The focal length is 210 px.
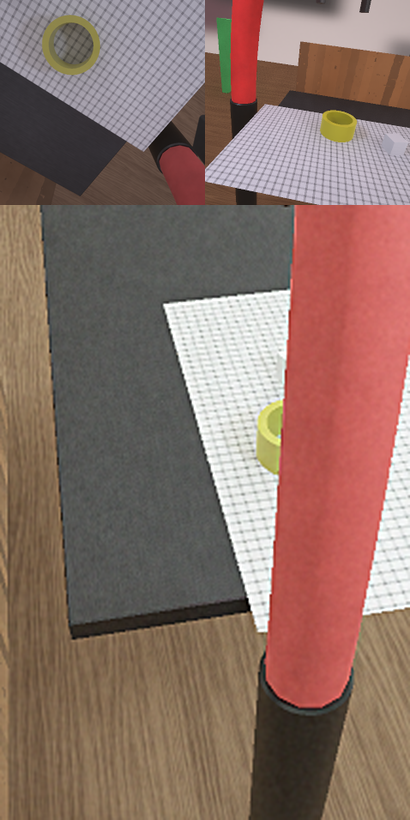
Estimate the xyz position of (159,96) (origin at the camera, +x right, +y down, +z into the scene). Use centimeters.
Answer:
(11.6, -1.2, 44.5)

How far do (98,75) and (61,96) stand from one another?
0.293 ft

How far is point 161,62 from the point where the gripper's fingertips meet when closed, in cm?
34.7

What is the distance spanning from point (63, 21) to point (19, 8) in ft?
0.33

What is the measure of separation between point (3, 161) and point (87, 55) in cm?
55.8

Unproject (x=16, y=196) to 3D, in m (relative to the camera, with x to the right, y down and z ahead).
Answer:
(-0.274, 0.298, 0.667)

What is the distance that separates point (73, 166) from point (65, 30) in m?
0.30

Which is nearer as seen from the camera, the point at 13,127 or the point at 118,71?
the point at 118,71

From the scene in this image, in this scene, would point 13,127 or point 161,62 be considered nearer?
point 161,62

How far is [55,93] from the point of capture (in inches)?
17.11

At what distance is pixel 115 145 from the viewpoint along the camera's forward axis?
480 millimetres

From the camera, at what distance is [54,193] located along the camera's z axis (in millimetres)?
1468

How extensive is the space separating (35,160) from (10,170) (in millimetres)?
319

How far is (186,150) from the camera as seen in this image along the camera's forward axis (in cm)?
44.7

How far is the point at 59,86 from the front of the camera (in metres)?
0.43

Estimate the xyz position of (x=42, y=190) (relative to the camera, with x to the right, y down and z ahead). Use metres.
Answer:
(-0.215, 0.314, 0.755)

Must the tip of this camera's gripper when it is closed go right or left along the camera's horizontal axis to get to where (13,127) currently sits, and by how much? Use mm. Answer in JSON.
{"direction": "left", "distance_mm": 189}

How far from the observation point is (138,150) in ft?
4.51

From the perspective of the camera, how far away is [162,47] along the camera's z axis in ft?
1.35

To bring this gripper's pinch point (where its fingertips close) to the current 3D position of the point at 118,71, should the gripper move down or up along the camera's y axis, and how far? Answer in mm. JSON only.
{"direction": "up", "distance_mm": 76}

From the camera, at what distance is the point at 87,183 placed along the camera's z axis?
20.18 inches

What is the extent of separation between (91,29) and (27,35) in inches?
5.20

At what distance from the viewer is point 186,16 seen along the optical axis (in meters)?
0.40
